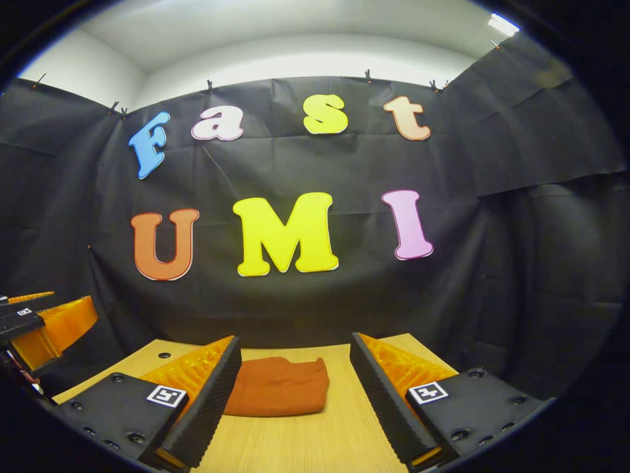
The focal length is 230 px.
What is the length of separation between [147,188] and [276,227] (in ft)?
1.80

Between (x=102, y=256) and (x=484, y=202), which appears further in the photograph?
(x=484, y=202)

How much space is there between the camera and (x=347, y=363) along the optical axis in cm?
71.5

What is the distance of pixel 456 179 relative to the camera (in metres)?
0.86

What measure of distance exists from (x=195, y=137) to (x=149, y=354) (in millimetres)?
1017

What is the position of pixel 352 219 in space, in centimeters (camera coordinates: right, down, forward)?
(13.1, -6.7, 80.0)

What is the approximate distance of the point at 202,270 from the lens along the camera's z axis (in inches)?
28.67

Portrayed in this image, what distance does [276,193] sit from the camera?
78.1 cm

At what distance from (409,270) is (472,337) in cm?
53.9

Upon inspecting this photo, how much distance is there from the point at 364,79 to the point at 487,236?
40.27 inches

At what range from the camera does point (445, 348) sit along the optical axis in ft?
2.56

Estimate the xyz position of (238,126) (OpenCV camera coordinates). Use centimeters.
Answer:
(-29.2, -49.5, 77.9)

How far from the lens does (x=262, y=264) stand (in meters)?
0.76

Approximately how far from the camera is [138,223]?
26.80 inches

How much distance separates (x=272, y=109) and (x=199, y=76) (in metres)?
0.51

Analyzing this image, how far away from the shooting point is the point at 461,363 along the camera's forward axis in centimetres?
77.1

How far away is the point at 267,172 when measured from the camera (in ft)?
2.57

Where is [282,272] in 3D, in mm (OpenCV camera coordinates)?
(-107, 138, 761)

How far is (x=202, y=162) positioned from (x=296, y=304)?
26.74 inches
